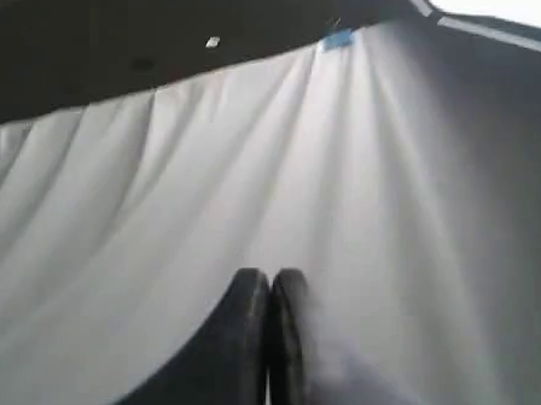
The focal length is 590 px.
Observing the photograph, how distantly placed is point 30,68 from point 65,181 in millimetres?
396

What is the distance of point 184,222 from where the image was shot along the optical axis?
1113 millimetres

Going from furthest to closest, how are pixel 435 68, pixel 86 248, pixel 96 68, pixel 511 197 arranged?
pixel 96 68 > pixel 86 248 > pixel 435 68 > pixel 511 197

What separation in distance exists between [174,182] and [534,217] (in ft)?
2.120

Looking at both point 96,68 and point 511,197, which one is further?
point 96,68

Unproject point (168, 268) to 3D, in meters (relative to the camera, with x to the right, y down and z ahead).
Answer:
(-0.182, 0.117, 1.066)

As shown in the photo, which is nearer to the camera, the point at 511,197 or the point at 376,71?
the point at 511,197

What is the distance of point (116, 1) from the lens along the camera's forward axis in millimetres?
1230

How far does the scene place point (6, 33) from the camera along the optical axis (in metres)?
1.318

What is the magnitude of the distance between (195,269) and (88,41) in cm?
64.7

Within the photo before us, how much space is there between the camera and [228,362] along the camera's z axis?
0.264ft

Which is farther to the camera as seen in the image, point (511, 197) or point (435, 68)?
point (435, 68)

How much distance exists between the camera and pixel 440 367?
831 mm

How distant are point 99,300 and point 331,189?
0.457 metres

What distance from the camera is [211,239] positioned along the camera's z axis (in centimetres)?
106.3

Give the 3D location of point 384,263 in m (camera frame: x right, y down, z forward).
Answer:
(0.175, 0.093, 0.924)

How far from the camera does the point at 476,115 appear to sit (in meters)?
0.952

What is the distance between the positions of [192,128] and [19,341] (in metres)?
0.512

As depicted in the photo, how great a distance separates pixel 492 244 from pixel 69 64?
106.5 cm

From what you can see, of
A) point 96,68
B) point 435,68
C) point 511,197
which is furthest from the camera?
point 96,68

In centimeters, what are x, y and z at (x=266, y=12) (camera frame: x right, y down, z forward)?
(-0.9, -41.4, 128.0)

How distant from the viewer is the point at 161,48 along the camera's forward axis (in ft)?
4.570

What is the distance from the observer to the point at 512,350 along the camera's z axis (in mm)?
808
